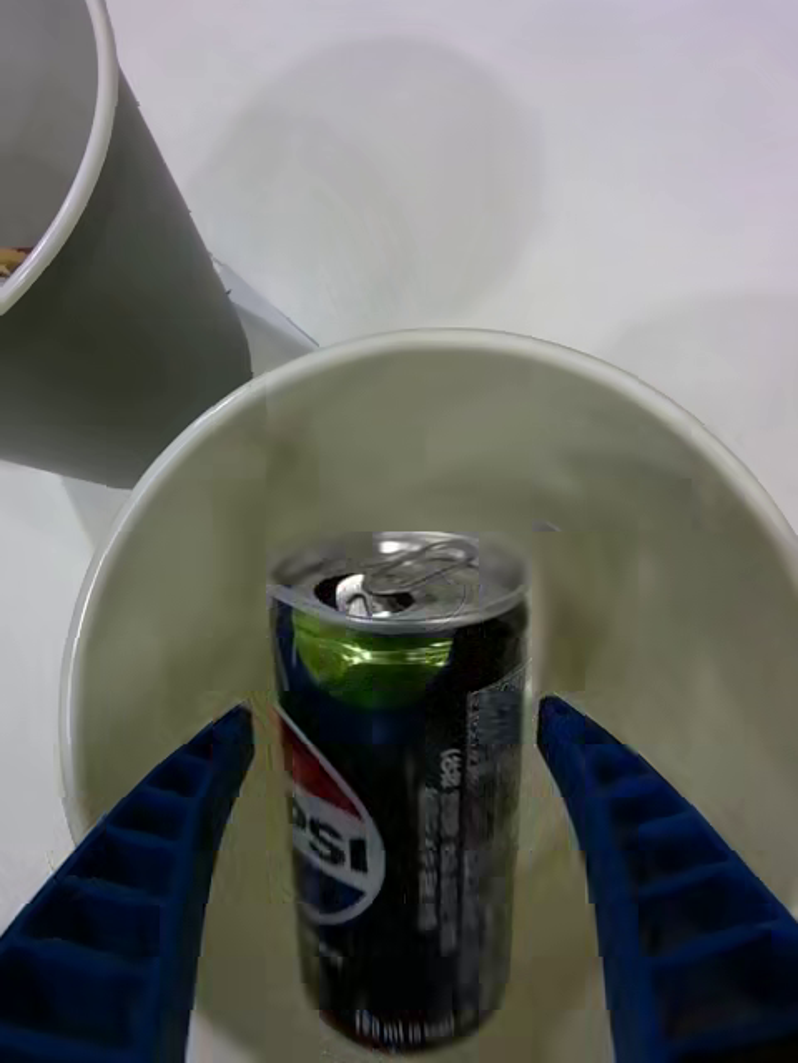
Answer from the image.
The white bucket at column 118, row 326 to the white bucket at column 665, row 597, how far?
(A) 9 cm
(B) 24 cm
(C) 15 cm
(B)
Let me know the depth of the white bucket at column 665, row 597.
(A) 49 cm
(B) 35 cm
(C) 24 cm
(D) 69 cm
(C)
